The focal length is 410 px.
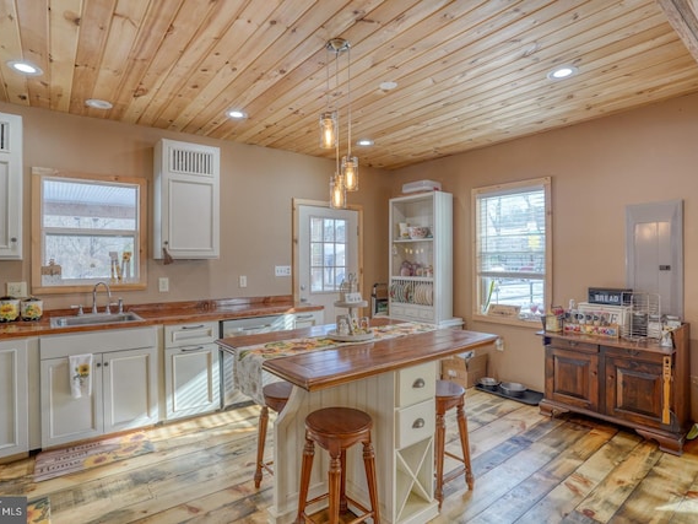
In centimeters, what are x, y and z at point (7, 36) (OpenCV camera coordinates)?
(-178, -118, 208)

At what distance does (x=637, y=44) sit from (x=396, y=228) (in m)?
3.01

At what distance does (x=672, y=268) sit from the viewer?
3.15 m

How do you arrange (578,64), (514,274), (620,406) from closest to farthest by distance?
(578,64), (620,406), (514,274)

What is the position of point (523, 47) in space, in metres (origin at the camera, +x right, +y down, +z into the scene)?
(0.95, -1.18, 2.29)

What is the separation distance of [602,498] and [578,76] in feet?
8.27

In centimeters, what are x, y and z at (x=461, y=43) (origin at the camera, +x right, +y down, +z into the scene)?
(61, -118, 224)

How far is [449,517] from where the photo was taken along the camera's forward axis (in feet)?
6.99

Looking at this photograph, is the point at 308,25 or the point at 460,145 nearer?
the point at 308,25

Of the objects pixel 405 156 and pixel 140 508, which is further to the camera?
pixel 405 156

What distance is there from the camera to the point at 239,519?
209 centimetres

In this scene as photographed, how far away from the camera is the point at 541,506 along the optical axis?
88.4 inches

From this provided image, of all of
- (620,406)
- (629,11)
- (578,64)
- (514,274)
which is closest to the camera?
(629,11)

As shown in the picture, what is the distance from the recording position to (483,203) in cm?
441

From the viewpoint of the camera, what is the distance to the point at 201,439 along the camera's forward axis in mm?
2983

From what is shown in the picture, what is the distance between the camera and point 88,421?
2.82 meters

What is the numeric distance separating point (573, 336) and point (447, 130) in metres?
2.05

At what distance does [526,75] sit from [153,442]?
3.58 meters

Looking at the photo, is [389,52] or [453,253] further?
[453,253]

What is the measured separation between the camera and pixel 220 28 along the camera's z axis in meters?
2.06

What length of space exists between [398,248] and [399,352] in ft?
10.4

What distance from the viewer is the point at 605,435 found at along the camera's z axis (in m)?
3.13

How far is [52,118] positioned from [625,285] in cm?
479
